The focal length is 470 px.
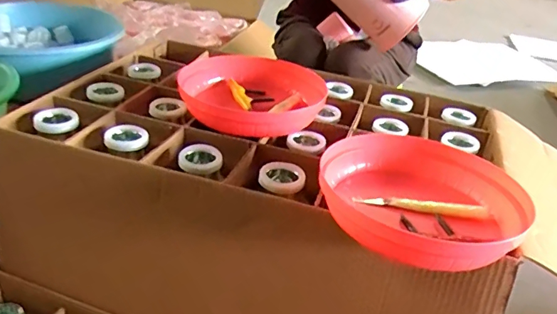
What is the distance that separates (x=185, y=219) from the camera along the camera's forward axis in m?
0.65

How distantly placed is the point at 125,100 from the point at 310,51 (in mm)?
442

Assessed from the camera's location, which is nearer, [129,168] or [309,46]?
[129,168]

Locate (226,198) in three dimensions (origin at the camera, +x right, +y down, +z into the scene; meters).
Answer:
(-0.065, 0.051, 0.583)

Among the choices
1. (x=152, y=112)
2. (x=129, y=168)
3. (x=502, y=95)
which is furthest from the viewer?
(x=502, y=95)

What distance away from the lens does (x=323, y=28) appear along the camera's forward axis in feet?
3.74

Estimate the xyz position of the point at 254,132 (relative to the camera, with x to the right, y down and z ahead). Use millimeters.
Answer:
(-34, -34, 670)

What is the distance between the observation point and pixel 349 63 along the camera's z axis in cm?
101.9

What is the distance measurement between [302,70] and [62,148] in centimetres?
41.7

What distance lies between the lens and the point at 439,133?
2.526 ft

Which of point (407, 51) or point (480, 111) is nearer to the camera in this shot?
point (480, 111)

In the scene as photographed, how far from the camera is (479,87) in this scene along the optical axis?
6.778ft

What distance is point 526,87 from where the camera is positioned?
208.3cm

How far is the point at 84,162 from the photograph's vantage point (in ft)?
1.97

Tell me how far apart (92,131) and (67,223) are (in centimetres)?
14.4

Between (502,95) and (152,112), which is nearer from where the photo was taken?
(152,112)

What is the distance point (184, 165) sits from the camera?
628mm

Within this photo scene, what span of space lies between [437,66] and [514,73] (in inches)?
17.57

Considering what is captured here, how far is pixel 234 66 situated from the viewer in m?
0.81

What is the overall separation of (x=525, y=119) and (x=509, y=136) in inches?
45.30

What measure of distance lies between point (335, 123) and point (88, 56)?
1.708 ft

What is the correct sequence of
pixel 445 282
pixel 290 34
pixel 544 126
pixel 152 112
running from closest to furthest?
pixel 445 282 → pixel 152 112 → pixel 290 34 → pixel 544 126

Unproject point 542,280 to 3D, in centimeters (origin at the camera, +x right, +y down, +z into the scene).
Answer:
(48.9, 22.8, 87.0)
